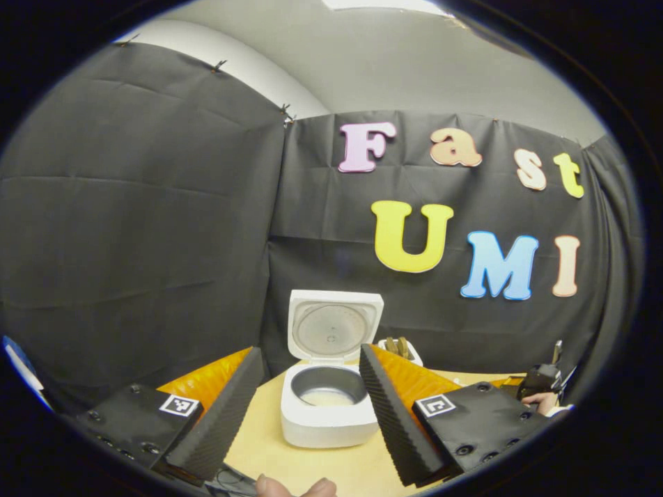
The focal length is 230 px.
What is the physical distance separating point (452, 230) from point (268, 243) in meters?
0.941

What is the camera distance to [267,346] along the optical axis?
1150mm

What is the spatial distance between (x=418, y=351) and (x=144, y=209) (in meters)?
1.311

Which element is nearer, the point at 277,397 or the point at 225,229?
the point at 277,397

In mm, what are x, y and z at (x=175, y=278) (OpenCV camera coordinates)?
(-583, 124, 680)

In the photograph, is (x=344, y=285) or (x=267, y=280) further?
(x=267, y=280)

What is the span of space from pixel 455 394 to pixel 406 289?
3.055 ft

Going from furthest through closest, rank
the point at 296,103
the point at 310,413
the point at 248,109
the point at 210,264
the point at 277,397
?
1. the point at 296,103
2. the point at 248,109
3. the point at 210,264
4. the point at 277,397
5. the point at 310,413

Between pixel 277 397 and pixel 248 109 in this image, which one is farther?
pixel 248 109

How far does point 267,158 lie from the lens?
1.149 metres

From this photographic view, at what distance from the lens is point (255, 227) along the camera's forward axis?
1.077 metres

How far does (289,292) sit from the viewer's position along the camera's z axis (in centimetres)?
112.1

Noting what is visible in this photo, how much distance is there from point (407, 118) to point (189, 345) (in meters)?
1.664

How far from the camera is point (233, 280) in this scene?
0.954 m

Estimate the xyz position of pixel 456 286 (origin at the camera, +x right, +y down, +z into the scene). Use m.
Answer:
(0.555, 0.184, 0.860)

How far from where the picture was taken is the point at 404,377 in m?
0.095

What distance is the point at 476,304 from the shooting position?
0.816 metres

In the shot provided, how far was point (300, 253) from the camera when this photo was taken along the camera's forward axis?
44.09 inches

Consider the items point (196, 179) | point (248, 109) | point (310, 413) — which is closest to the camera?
point (310, 413)

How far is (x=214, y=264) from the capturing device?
85.5 centimetres

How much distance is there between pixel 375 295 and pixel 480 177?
0.810 meters

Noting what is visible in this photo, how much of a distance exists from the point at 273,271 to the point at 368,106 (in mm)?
2926

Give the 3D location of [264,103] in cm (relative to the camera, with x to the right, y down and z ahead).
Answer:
(-39.1, -103.9, 106.9)
